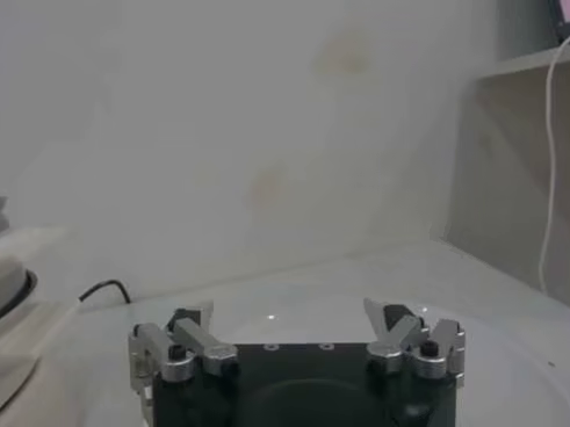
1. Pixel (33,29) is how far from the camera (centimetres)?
49.5 cm.
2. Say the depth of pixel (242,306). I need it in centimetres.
52.9 cm.
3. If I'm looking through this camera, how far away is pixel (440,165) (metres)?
0.632 m.
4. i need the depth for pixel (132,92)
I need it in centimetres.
53.3 cm.
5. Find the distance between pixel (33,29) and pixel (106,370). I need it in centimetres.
44.9 cm.
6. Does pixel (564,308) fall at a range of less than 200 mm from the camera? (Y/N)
N.
